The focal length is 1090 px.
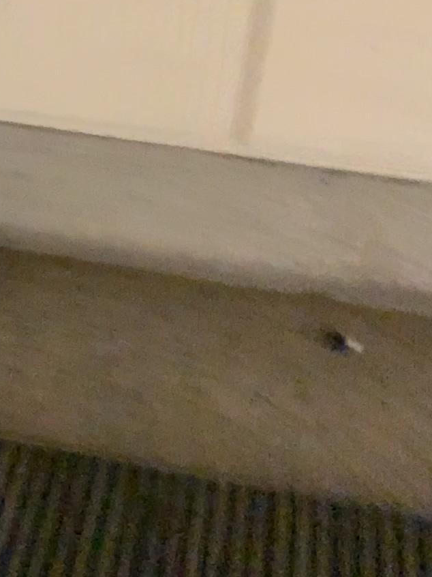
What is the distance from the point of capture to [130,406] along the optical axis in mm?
1831

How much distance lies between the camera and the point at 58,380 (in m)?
1.86

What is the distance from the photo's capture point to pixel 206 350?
1962mm

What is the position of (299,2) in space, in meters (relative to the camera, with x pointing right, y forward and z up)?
(0.13, 1.75, 0.45)

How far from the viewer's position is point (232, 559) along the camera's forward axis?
5.36 feet

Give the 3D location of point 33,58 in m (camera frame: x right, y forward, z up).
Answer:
(-0.31, 1.84, 0.39)

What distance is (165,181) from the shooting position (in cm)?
199

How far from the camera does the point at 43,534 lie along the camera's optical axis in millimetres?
1620

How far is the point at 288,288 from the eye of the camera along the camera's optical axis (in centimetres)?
210

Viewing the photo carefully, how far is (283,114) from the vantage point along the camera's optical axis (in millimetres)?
1886

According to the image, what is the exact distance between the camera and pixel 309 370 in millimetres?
1949
